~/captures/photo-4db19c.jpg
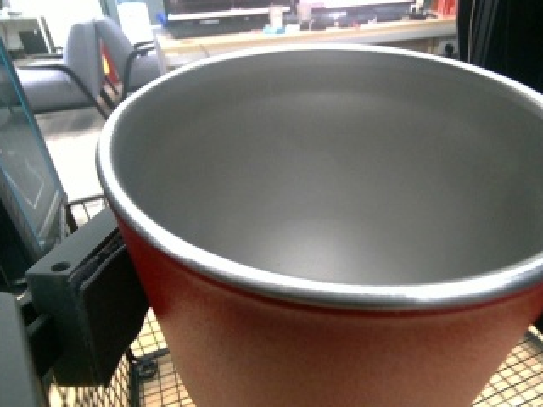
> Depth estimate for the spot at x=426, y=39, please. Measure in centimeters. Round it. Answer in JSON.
{"result_cm": 151}
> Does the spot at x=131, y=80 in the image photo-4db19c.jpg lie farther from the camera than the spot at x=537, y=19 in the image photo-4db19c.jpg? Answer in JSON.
{"result": true}
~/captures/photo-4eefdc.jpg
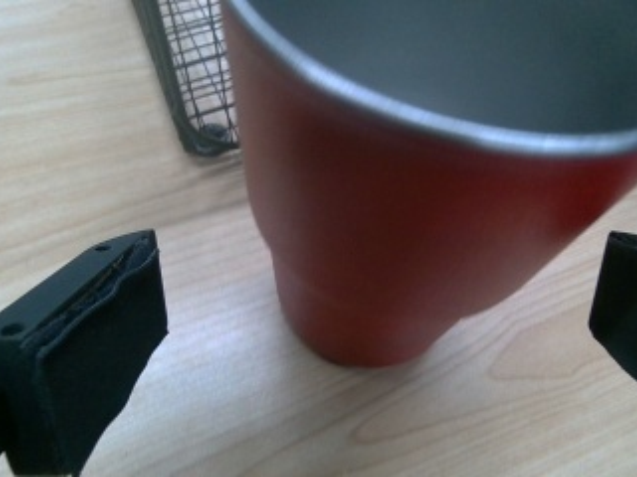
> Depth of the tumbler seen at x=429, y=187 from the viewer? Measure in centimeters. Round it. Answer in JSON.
{"result_cm": 6}
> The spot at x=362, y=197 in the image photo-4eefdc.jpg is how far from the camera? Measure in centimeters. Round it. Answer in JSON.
{"result_cm": 7}
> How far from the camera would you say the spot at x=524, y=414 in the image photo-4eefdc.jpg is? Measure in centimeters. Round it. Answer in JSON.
{"result_cm": 16}
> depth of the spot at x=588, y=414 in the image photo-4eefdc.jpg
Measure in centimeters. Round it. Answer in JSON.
{"result_cm": 16}
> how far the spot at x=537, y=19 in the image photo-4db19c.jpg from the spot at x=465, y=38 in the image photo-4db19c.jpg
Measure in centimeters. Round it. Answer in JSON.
{"result_cm": 22}
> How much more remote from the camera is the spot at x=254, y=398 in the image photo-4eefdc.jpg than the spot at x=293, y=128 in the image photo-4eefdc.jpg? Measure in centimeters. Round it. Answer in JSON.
{"result_cm": 9}
